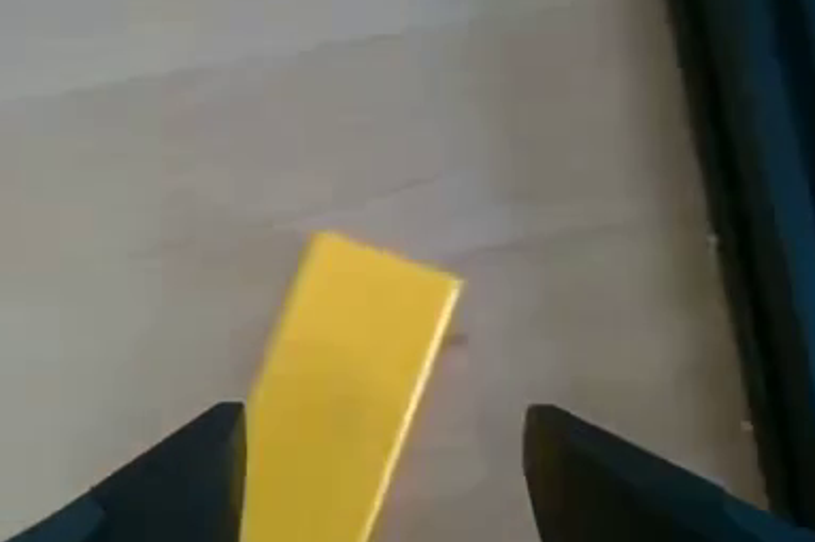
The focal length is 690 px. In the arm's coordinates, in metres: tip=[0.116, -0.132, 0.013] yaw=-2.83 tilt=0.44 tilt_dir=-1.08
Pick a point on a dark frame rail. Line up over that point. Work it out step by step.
Dark frame rail: pixel (790, 251)
Where the gripper would land: (394, 417)
Offset right in the picture ≈ 0.074 m
Offset up in the picture ≈ 0.031 m
Picture right, in the arm's axes = (cos(yaw), sin(yaw)) = (cos(-2.83), sin(-2.83)) = (-0.952, -0.307)
Picture up, in the arm's axes = (-sin(yaw), cos(yaw)) = (0.307, -0.952)
Move = offset right × picture right + offset up × picture up = 0.074 × (-0.952, -0.307) + 0.031 × (0.307, -0.952) = (-0.061, -0.052) m
New position = tip + move = (0.116, -0.132) + (-0.061, -0.052) = (0.055, -0.184) m
Distance to move = √((-0.061)² + (-0.052)²) = 0.080 m
Lined up already (within 0.02 m)? 0.080 ≥ 0.02, so no
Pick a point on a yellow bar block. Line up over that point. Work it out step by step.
Yellow bar block: pixel (347, 404)
Where the gripper would land: (394, 417)
Offset right in the picture ≈ -0.009 m
Offset up in the picture ≈ 0.003 m
Picture right, in the arm's axes = (cos(yaw), sin(yaw)) = (cos(-2.83), sin(-2.83)) = (-0.952, -0.307)
Picture up, in the arm's axes = (-sin(yaw), cos(yaw)) = (0.307, -0.952)
Move = offset right × picture right + offset up × picture up = -0.009 × (-0.952, -0.307) + 0.003 × (0.307, -0.952) = (0.009, 0.000) m
New position = tip + move = (0.116, -0.132) + (0.009, 0.000) = (0.125, -0.132) m
Distance to move = √(0.009² + 0.000²) = 0.009 m
Lined up already (within 0.02 m)? 0.009 < 0.02, so yes
